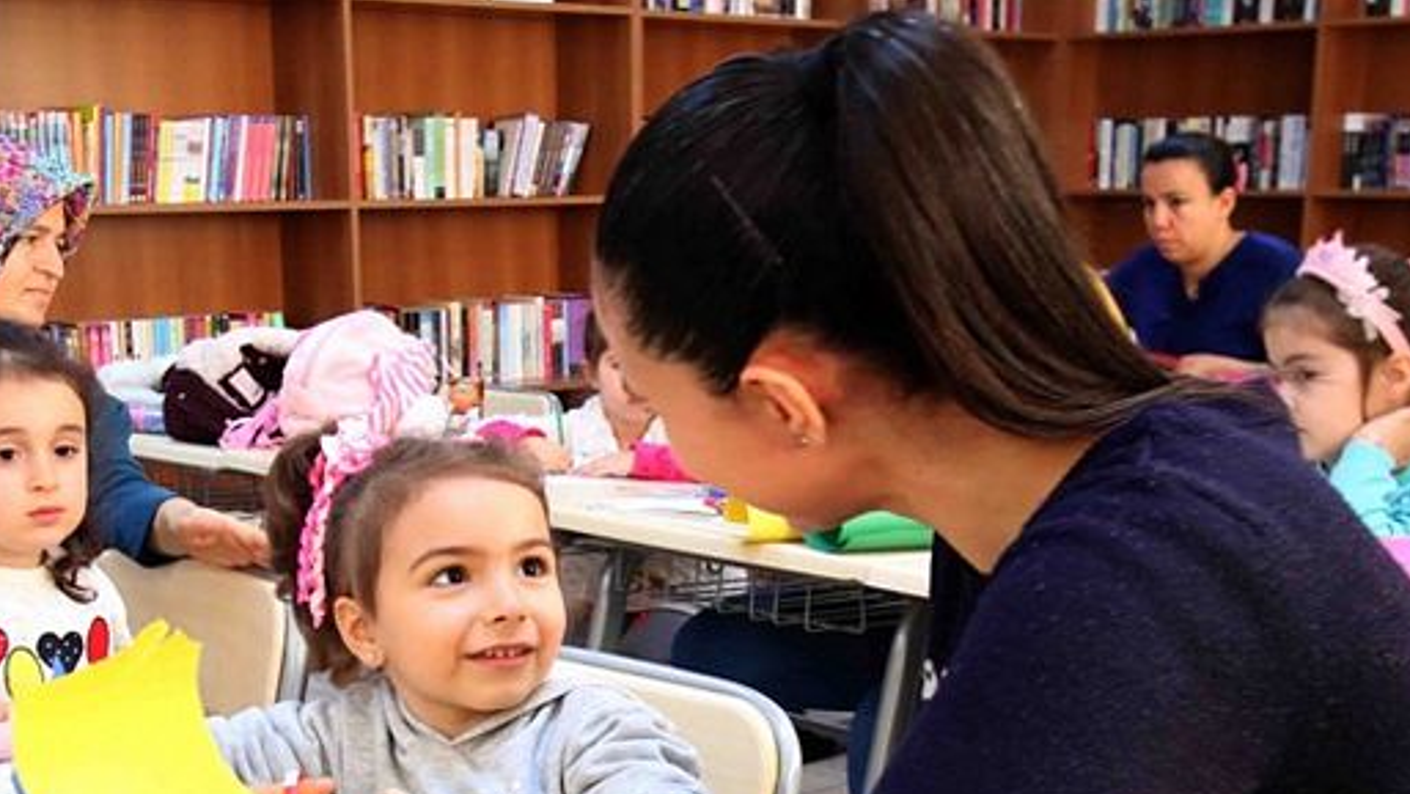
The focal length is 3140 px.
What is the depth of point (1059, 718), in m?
1.403
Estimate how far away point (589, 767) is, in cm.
205.5
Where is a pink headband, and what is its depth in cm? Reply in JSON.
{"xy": [317, 512], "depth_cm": 222.1}
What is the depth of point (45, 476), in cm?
256.4
